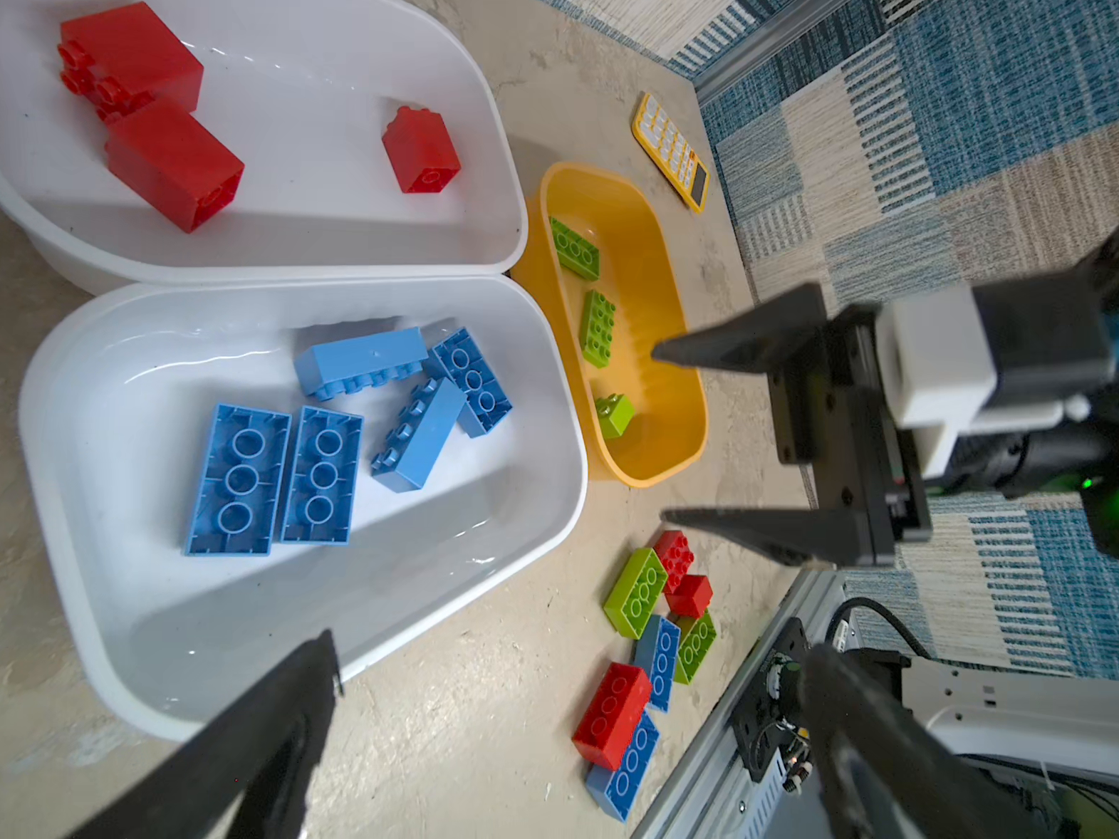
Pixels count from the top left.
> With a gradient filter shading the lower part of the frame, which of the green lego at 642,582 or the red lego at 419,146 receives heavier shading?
The green lego.
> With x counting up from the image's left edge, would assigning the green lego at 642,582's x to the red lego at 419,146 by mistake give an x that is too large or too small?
Too large.
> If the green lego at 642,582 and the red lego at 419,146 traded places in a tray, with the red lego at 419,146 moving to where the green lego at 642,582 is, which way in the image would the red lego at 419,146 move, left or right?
Right.
